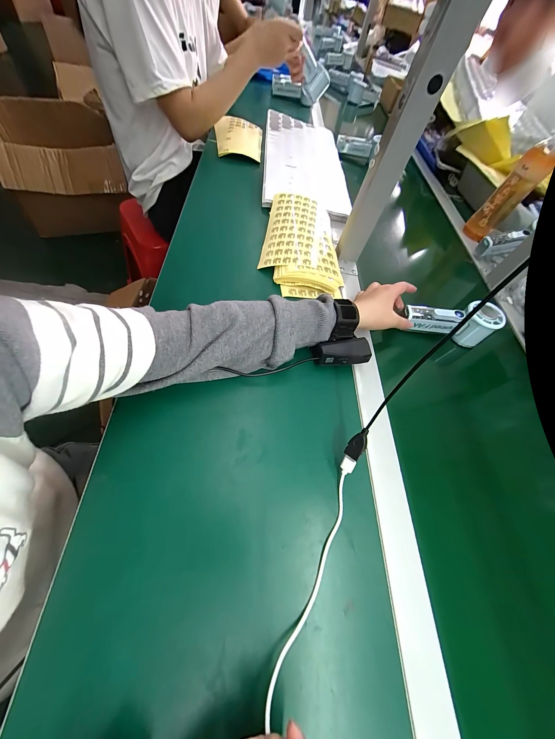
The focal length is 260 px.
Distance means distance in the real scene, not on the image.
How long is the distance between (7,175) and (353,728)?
1873 mm

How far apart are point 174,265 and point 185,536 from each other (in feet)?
1.937

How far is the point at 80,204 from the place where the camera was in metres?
1.261

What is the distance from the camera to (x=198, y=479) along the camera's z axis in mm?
298

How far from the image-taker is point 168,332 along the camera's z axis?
26.2 cm

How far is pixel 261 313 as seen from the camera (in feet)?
1.040

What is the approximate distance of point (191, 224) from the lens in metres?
0.592

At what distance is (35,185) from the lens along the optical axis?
1.164 metres

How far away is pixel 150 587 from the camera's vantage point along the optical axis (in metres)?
0.253

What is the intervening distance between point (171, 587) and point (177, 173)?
888 mm

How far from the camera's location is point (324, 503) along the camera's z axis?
287 mm

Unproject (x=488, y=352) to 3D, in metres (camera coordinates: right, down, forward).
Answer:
(0.441, -0.036, 0.545)

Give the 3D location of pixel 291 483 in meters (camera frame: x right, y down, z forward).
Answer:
(0.017, 0.132, 0.302)

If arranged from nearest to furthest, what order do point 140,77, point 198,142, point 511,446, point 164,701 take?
point 164,701 < point 140,77 < point 511,446 < point 198,142

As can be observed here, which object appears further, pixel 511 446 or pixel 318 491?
pixel 511 446

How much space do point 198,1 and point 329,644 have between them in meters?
1.159

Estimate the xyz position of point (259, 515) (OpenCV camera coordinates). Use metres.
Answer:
(-0.020, 0.162, 0.287)

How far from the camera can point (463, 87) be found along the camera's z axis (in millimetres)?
814

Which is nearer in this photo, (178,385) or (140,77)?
(178,385)

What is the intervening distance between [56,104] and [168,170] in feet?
4.142

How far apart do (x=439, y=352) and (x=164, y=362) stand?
1.569 ft

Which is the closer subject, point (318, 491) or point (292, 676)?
point (292, 676)

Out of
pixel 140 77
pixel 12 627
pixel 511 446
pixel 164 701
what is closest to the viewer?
pixel 164 701
